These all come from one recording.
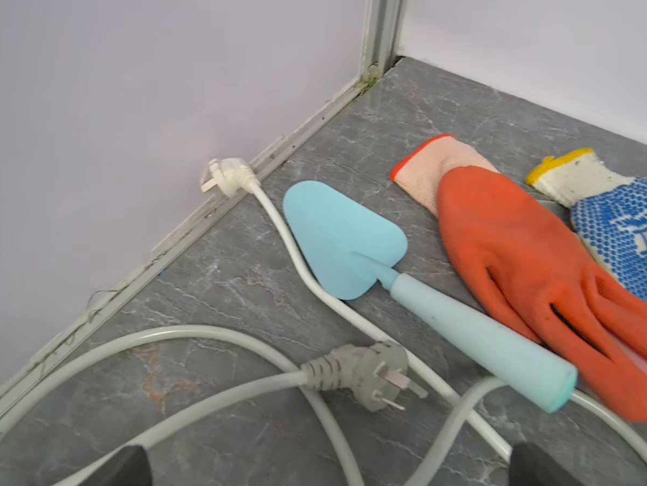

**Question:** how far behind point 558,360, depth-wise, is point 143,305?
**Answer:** 6 centimeters

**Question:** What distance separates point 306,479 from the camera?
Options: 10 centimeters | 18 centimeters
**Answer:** 18 centimeters

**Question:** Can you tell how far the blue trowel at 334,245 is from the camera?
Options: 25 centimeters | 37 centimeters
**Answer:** 25 centimeters

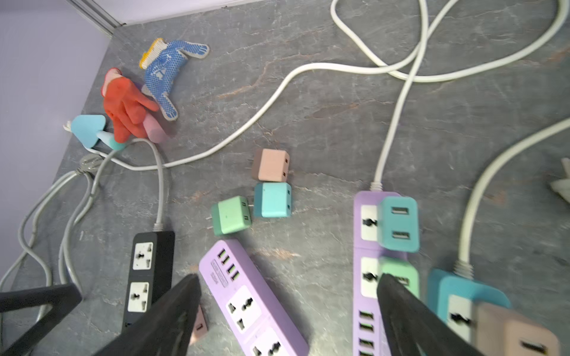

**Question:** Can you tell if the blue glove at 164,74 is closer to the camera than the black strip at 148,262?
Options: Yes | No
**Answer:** No

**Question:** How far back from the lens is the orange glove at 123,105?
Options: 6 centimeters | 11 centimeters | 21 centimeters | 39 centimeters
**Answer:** 39 centimeters

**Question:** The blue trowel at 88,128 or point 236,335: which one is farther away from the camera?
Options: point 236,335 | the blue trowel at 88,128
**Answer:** the blue trowel at 88,128

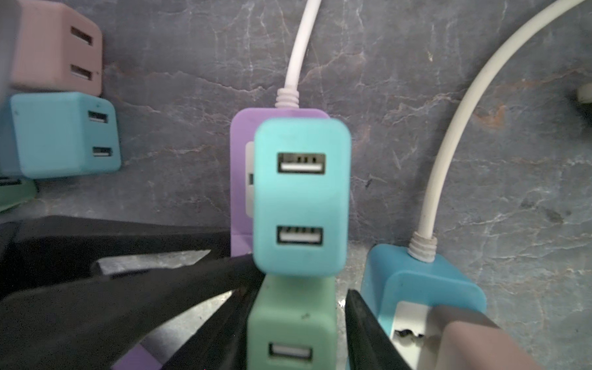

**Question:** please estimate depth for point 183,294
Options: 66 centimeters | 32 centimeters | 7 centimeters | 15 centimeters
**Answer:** 7 centimeters

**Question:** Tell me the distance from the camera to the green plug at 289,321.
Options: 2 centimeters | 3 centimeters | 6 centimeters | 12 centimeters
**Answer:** 6 centimeters

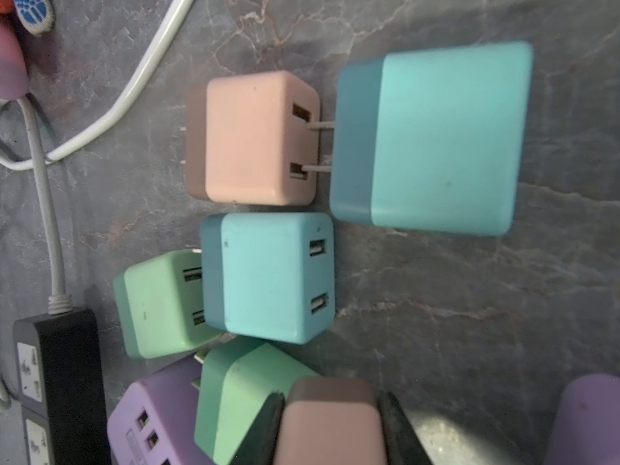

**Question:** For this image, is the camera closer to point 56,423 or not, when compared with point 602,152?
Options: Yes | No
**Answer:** No

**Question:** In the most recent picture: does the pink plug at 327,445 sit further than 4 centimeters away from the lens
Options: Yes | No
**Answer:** Yes

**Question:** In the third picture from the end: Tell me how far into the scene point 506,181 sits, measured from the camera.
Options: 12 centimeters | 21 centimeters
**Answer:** 21 centimeters

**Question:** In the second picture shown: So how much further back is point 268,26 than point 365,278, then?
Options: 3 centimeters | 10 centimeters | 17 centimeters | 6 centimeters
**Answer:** 17 centimeters

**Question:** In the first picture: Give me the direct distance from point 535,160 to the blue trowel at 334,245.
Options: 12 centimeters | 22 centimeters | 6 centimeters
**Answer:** 22 centimeters

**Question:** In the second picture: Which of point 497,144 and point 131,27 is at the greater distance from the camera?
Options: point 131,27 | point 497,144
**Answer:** point 131,27

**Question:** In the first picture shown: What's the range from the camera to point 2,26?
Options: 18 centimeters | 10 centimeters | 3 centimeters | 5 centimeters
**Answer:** 18 centimeters

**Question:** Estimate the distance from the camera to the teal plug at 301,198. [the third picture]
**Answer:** 6 centimeters

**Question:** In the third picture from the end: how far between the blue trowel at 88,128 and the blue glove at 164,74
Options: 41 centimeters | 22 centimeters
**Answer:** 22 centimeters

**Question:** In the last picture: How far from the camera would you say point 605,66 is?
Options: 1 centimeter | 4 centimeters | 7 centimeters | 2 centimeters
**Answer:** 7 centimeters

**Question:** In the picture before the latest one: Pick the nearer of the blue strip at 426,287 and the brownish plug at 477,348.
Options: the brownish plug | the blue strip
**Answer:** the brownish plug

